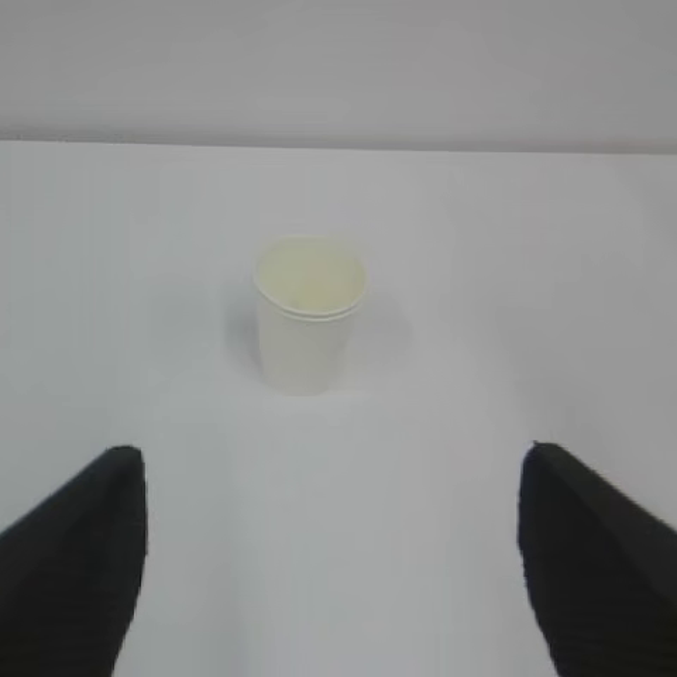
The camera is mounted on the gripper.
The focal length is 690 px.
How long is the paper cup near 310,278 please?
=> Roughly 3.9 in
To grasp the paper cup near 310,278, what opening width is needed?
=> Roughly 2.3 in
